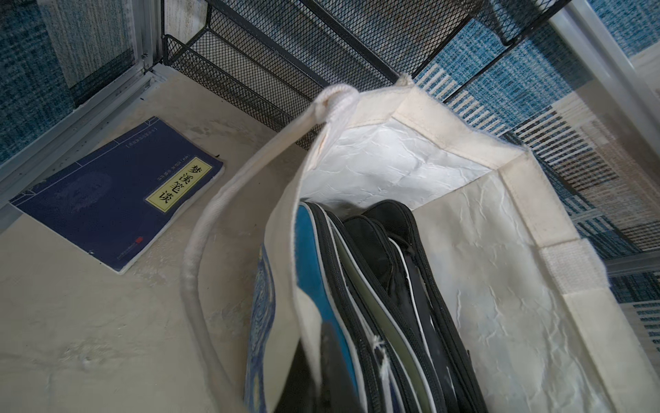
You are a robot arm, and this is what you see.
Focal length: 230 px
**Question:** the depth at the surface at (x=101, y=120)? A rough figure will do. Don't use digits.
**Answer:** Thirty-four centimetres

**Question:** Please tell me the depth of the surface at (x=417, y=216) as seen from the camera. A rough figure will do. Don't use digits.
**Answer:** Thirty centimetres

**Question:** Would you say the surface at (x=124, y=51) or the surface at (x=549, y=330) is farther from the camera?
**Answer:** The surface at (x=124, y=51)

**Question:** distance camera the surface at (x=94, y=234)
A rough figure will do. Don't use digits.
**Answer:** Twenty-seven centimetres

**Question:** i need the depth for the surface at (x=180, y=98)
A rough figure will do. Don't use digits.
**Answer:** Forty-one centimetres

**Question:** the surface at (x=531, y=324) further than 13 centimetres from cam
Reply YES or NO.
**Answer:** YES

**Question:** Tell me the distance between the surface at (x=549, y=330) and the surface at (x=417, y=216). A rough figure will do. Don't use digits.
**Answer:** Fifteen centimetres

